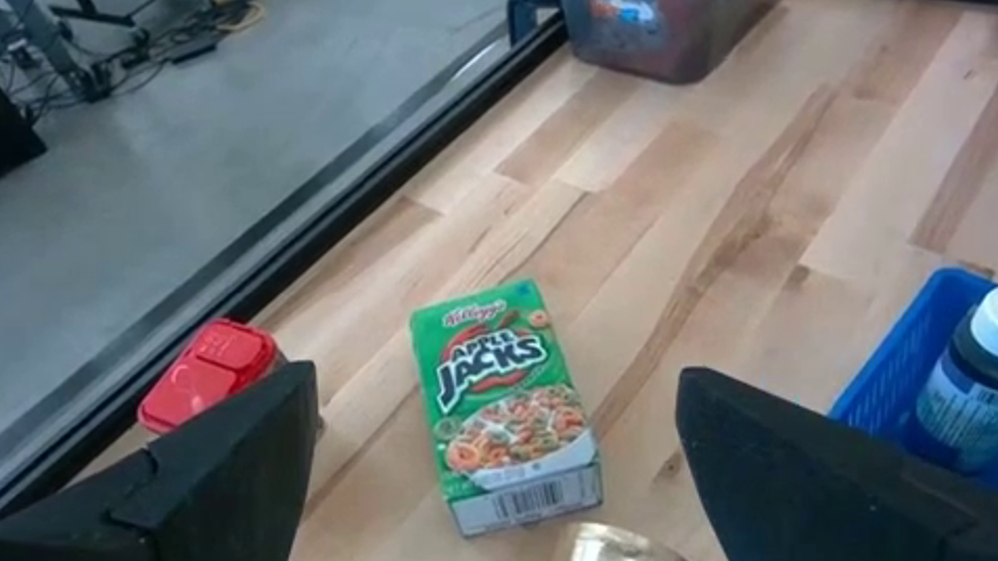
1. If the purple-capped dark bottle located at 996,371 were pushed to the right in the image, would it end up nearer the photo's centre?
no
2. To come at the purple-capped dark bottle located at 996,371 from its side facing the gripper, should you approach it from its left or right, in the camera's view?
left
